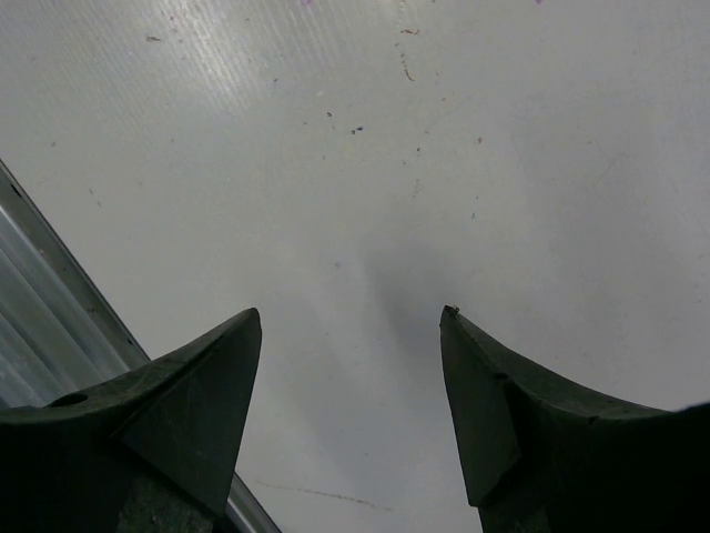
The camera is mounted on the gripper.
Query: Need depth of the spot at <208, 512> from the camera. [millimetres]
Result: 101 millimetres
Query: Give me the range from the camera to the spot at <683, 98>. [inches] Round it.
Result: 8 inches
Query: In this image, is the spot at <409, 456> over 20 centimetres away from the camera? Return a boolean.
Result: true
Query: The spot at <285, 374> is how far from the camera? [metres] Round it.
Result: 0.28 metres
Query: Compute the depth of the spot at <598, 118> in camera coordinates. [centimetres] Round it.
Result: 22 centimetres
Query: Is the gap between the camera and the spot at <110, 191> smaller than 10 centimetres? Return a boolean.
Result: false
